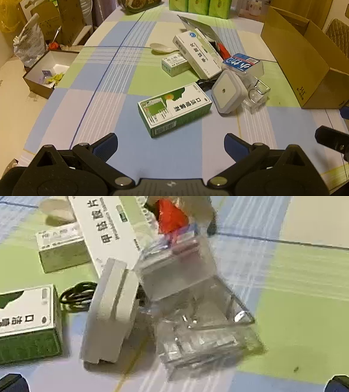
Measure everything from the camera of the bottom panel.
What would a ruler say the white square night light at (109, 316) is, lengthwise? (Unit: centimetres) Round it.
8 centimetres

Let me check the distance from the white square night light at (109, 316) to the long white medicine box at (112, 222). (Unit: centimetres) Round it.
14 centimetres

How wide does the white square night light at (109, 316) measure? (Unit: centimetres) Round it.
3 centimetres

